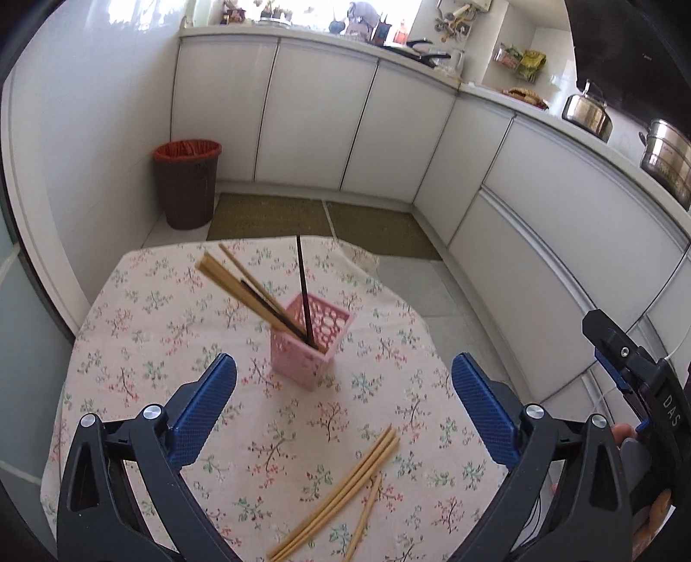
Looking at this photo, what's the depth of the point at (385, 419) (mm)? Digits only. 331
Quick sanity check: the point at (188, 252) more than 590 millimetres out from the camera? no
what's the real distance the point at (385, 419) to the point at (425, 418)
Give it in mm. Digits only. 64
